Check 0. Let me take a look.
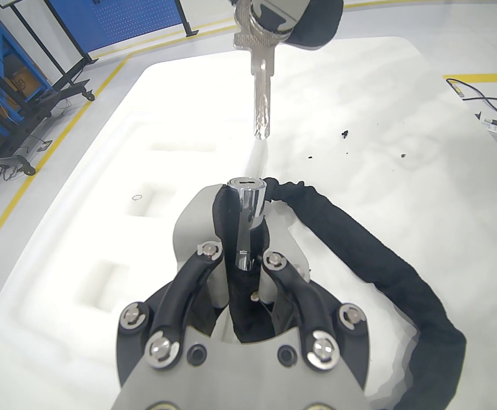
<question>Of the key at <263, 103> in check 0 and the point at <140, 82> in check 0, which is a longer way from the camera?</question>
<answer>point at <140, 82> in check 0</answer>
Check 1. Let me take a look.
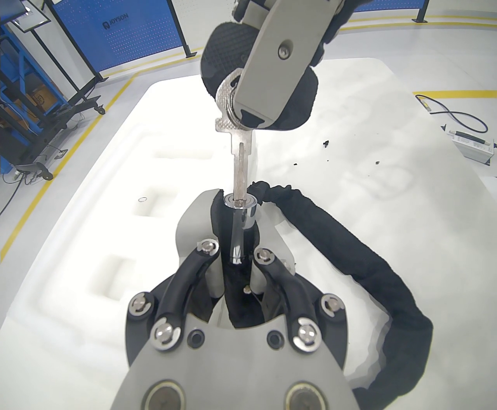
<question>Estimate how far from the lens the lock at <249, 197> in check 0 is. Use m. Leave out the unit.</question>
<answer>0.101</answer>
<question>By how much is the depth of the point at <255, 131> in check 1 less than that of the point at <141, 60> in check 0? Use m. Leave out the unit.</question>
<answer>2.092</answer>
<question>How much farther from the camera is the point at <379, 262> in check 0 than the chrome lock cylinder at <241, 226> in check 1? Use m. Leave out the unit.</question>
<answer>0.071</answer>
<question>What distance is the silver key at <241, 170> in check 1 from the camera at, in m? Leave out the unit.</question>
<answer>0.096</answer>
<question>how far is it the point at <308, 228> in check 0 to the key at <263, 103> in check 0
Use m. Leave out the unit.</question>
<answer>0.149</answer>
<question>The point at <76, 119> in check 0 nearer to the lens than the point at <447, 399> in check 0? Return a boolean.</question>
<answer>False</answer>
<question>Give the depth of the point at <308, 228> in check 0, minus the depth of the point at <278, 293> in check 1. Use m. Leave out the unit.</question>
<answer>0.135</answer>
